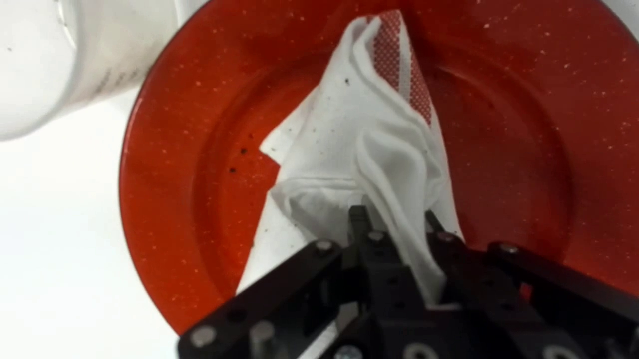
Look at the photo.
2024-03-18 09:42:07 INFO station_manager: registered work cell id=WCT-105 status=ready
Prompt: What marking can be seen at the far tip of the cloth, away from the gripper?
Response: It has a red patterned area with a white stripe running through it.

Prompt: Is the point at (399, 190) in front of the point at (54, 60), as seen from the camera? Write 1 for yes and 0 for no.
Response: 1

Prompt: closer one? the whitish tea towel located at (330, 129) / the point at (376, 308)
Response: The point at (376, 308).

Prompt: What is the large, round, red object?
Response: A plate.

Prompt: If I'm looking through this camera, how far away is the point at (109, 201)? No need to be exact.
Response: Around 22 cm.

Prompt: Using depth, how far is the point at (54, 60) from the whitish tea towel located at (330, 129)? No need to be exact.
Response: Around 13 cm.

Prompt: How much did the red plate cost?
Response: Can't tell from the photo.

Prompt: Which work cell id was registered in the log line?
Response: The registered work cell id was WCT-105.

